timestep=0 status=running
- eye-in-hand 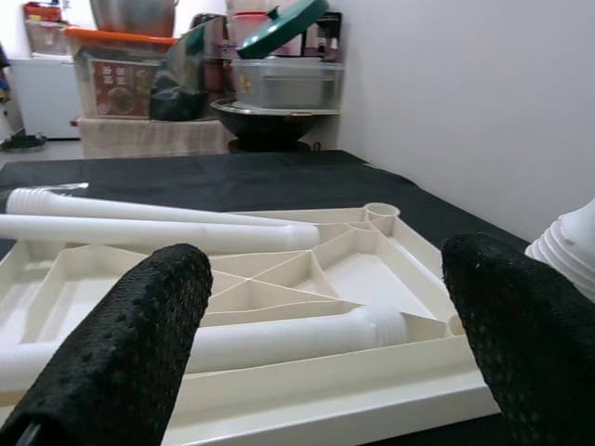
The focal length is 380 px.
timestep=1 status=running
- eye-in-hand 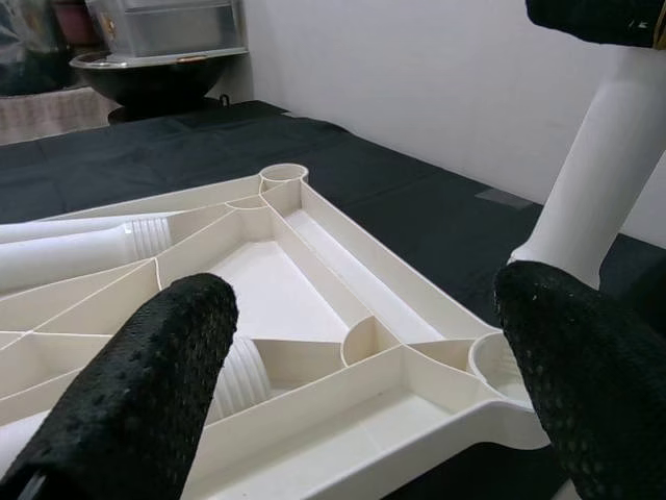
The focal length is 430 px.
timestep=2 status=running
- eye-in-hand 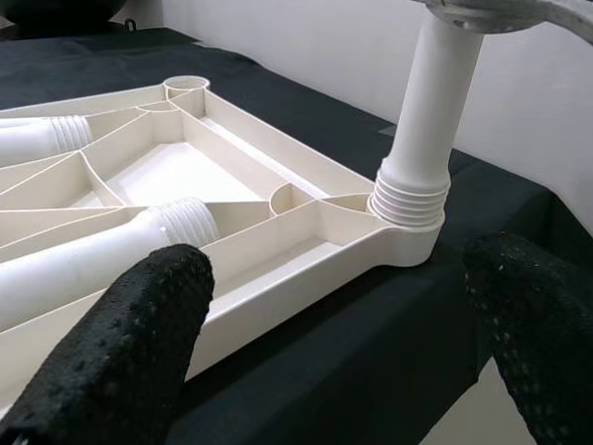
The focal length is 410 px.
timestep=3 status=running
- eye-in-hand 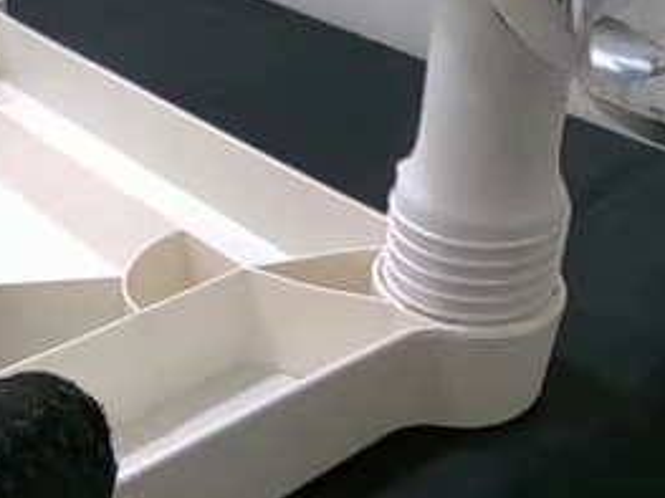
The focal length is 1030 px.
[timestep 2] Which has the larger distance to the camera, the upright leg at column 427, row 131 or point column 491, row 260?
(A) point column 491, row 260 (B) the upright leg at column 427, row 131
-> B
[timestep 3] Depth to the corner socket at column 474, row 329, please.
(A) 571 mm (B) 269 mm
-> B
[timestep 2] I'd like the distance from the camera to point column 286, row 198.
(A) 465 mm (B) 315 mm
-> B
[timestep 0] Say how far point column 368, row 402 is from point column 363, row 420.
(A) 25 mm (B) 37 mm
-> A
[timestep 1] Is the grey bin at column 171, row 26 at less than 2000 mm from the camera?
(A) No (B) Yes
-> B
